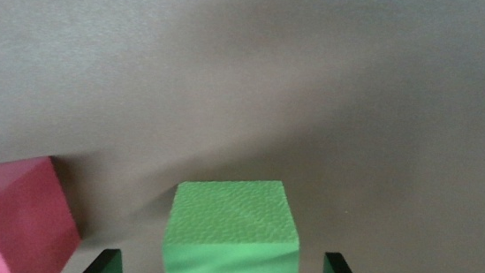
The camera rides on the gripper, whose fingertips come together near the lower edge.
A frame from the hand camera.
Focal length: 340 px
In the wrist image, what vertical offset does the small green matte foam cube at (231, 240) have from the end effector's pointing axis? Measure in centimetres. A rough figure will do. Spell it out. Up: two centimetres
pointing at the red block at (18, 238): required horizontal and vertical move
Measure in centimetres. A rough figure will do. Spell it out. Left: nine centimetres and up: two centimetres
